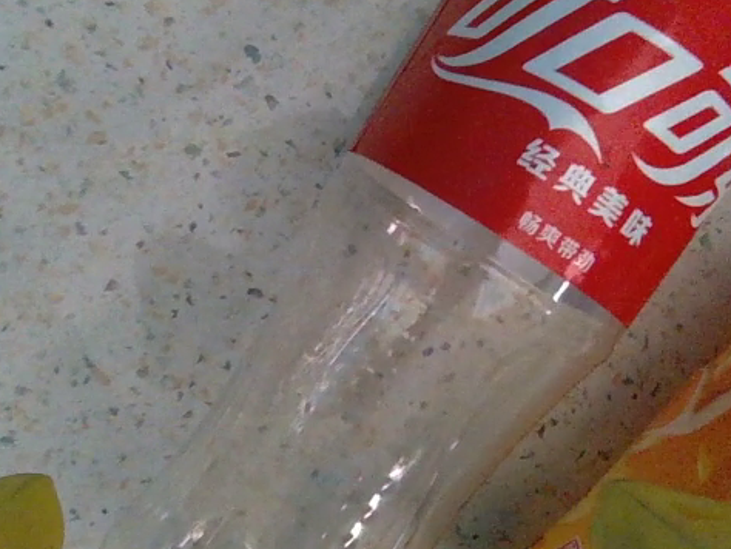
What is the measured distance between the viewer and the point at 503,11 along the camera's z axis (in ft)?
0.31

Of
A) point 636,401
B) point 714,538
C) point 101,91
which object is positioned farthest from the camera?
point 636,401

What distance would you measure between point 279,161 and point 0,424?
10.0 centimetres

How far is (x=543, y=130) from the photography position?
0.09 m

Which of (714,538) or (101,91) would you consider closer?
(714,538)

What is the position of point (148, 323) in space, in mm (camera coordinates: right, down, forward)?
(-55, 12, 147)

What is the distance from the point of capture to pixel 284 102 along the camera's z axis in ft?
0.47

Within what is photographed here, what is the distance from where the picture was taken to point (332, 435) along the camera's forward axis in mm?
157

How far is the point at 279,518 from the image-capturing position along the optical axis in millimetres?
159

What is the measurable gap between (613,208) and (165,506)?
132 millimetres

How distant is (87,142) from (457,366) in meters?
0.11

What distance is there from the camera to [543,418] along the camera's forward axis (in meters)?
0.16

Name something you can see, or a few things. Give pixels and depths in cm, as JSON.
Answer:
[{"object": "red label", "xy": [579, 104], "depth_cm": 8.7}]

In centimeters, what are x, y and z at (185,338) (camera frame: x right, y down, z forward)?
(-4.6, 1.6, 14.9)

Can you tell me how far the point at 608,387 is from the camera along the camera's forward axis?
16.2cm

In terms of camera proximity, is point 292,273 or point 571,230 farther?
point 292,273

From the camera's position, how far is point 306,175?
0.477 ft
